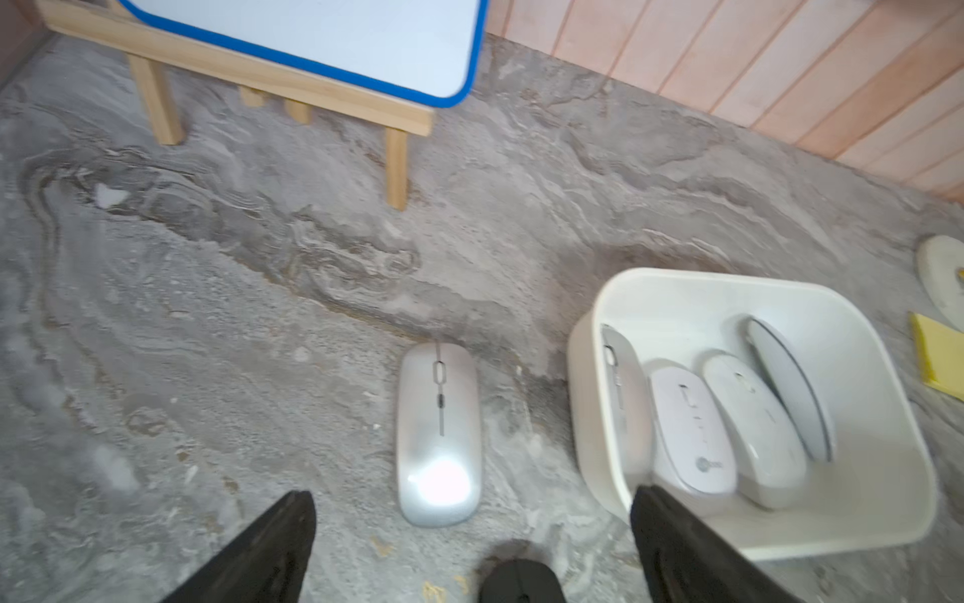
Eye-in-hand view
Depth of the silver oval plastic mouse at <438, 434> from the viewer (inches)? around 8.2 inches
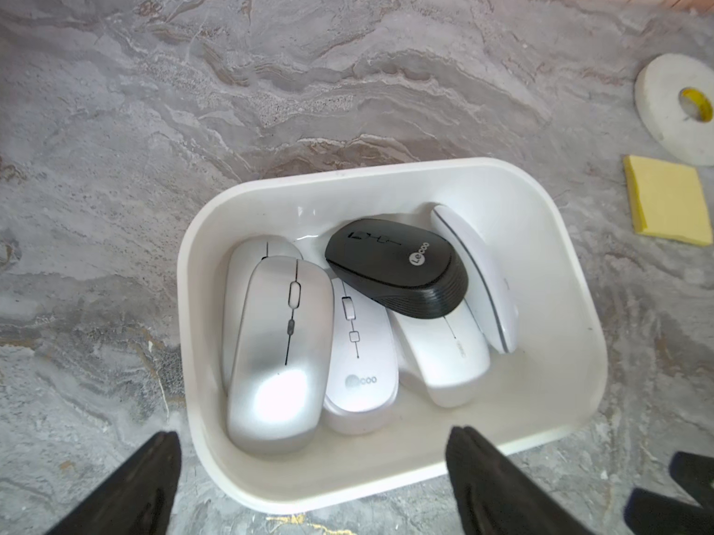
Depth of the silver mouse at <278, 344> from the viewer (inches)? around 7.4 inches
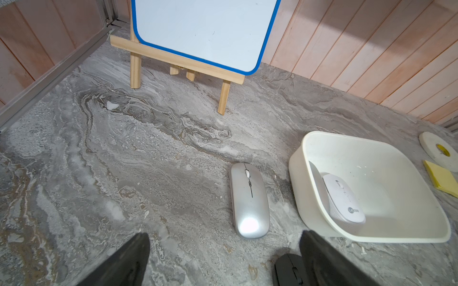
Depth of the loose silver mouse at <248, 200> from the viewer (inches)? around 9.2 inches
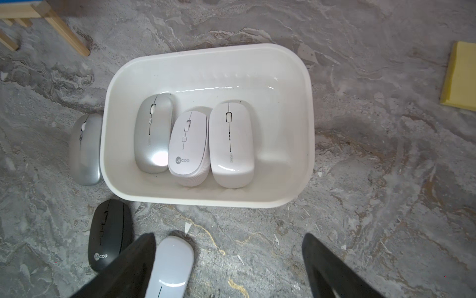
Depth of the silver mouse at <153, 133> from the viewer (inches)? around 9.6 inches
